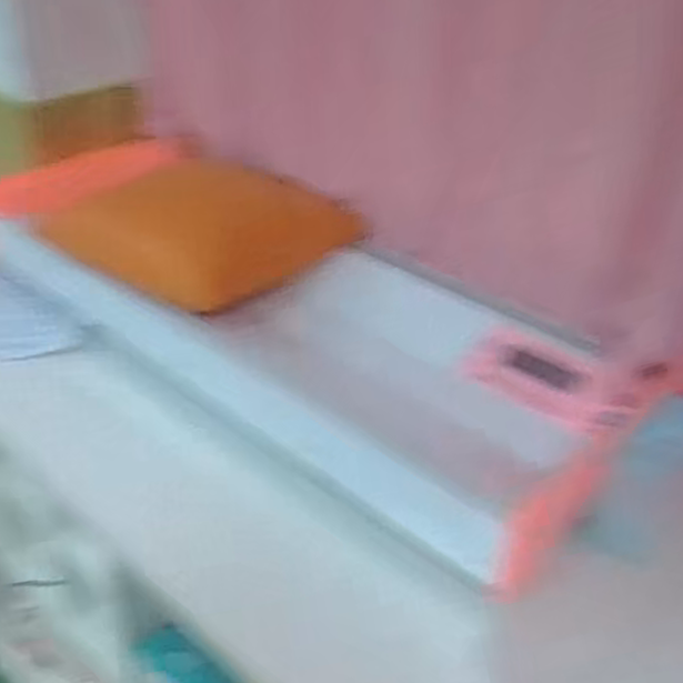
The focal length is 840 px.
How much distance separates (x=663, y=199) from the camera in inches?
36.08

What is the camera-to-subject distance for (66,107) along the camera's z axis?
1310 mm

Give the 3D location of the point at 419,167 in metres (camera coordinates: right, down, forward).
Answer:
(0.107, -0.241, 1.174)

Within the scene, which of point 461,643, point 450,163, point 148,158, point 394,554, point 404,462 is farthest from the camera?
point 148,158

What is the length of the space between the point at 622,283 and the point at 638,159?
14.9 cm

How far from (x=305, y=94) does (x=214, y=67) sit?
150 mm

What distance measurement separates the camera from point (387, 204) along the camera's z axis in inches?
48.55

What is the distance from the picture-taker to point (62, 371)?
1194 millimetres

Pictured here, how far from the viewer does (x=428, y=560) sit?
825 millimetres

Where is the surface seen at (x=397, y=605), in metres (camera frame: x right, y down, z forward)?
(0.054, 0.256, 0.810)

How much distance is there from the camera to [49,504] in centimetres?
116.3

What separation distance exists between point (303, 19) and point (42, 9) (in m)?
0.453

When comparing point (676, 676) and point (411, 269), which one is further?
point (411, 269)

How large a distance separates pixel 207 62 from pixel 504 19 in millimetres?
467

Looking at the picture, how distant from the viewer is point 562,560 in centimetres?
90.6

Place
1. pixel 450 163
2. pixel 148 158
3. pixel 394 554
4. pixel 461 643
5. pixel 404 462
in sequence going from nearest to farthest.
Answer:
1. pixel 461 643
2. pixel 394 554
3. pixel 404 462
4. pixel 450 163
5. pixel 148 158

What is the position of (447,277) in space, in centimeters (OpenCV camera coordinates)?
(14.9, -9.1, 119.7)

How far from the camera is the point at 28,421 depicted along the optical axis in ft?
3.785

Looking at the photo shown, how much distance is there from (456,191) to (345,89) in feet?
0.692

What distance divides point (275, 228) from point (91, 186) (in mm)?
311

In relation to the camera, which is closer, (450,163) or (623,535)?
(623,535)

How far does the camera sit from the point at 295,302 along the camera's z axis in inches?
47.56

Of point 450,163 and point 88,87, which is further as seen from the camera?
point 88,87
